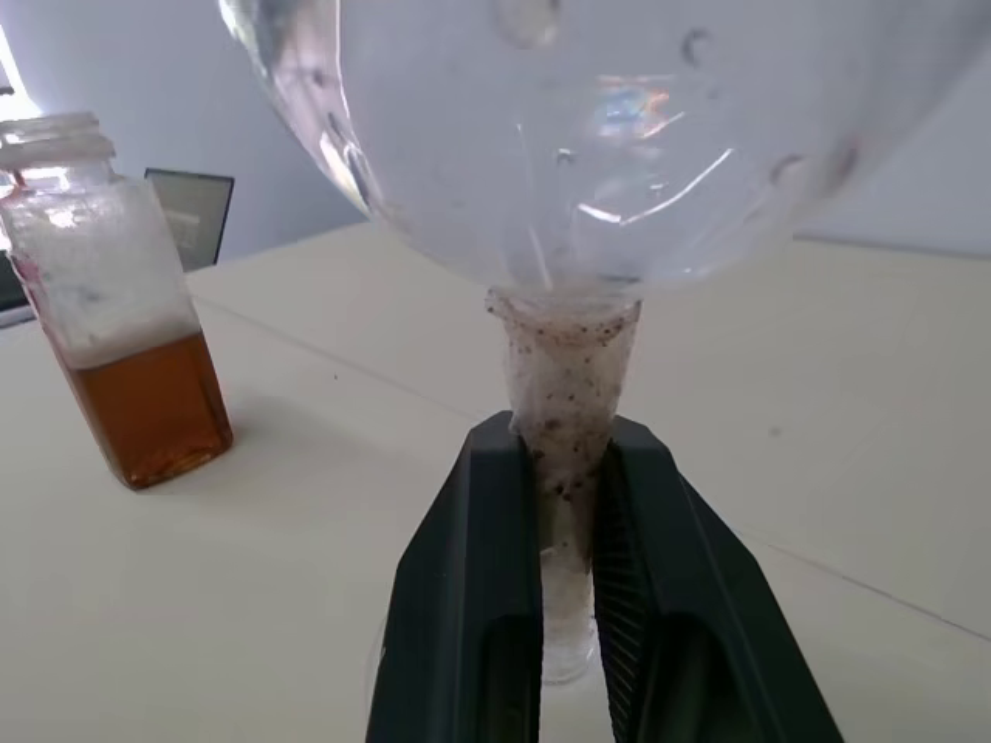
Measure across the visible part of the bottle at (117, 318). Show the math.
Actual size ≈ 16.5 cm
Edge pixels: (42, 117), (176, 475)
Size in pixels = sqrt((176 - 42)^2 + (475 - 117)^2) = 382 px
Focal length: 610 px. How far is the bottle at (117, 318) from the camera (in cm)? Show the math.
Depth = focal length * actual size / size in pixels = 610 * 16.5 / 382 = 26.3 cm
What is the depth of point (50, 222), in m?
0.242
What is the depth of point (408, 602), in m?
0.062
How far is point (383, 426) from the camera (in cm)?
31.7
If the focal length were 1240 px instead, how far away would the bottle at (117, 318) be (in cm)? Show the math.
Depth = focal length * actual size / size in pixels = 1240 * 16.5 / 382 = 53.6 cm
